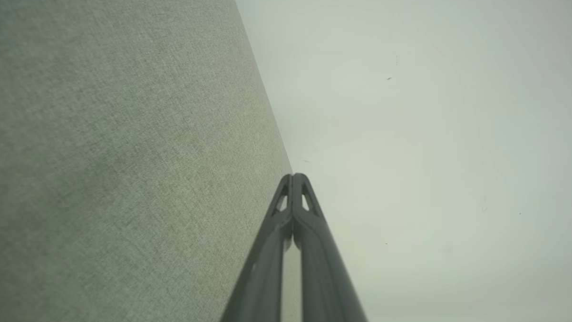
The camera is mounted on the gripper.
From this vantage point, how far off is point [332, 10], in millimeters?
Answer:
That's 423 millimeters.
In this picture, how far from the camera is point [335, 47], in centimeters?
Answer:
Somewhere near 44.8 centimeters.
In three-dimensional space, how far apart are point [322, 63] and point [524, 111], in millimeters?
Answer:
About 407 millimeters apart.
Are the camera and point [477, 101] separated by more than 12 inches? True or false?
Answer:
true
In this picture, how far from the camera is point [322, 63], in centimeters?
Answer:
Looks like 46.2 centimeters.
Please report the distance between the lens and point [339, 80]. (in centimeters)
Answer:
The camera is 47.3 centimeters from point [339, 80].
